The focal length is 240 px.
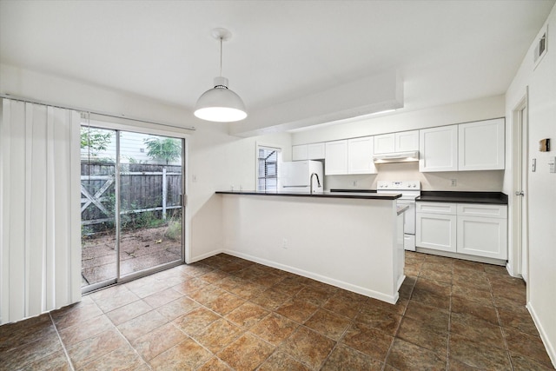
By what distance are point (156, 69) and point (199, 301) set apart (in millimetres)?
2462

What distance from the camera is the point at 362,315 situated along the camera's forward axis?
7.22 ft

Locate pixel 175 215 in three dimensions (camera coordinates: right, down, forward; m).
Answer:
(-1.59, 0.47, 3.68)

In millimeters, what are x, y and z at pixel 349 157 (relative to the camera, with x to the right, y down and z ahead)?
(1524, -591, 5020)

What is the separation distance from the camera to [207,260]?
12.6 ft

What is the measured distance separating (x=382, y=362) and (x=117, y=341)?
2.04 metres

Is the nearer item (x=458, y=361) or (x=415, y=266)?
(x=458, y=361)

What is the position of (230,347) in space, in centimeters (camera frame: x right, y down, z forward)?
(-36, 124, 182)

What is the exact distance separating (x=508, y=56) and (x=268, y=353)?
3493mm

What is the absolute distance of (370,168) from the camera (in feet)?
15.6

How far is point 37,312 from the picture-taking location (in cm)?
232

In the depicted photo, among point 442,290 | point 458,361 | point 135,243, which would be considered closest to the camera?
point 458,361

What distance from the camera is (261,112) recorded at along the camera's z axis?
3.81m

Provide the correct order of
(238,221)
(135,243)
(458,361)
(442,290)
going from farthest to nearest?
1. (238,221)
2. (135,243)
3. (442,290)
4. (458,361)

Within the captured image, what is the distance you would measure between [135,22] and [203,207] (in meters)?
2.72

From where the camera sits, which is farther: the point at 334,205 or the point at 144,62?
the point at 334,205

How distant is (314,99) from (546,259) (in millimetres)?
2642

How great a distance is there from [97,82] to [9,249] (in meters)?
1.88

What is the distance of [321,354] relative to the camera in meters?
1.73

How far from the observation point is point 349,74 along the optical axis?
2.59 m

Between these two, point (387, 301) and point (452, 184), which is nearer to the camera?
point (387, 301)

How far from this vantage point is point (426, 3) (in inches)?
61.7

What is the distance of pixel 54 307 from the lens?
2.42m
